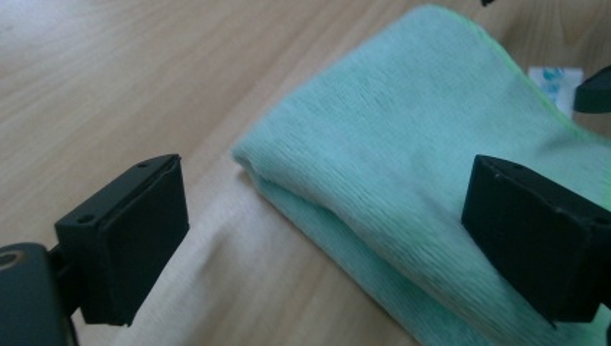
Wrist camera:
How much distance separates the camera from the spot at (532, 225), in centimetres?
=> ~7.1 cm
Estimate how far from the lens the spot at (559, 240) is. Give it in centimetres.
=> ~6.4 cm
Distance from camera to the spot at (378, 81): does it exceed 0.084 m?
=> Yes
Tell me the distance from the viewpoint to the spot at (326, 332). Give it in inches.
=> ~4.5 in
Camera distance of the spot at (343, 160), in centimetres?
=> ~9.7 cm
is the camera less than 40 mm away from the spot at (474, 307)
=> No
